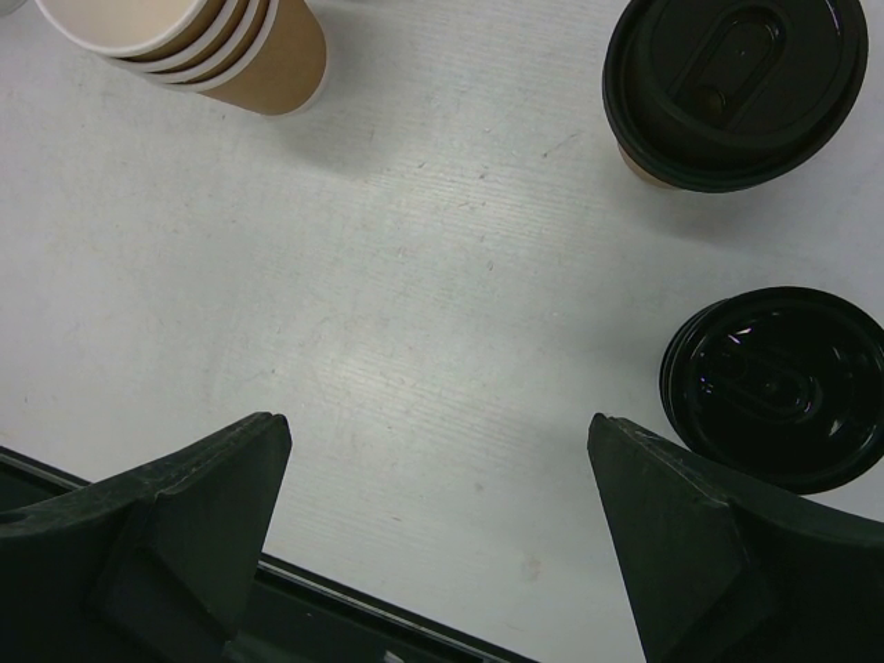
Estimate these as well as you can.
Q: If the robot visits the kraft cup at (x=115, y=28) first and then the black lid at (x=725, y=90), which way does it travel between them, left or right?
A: right
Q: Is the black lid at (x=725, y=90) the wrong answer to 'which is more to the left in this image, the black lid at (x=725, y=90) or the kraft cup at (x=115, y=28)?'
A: yes
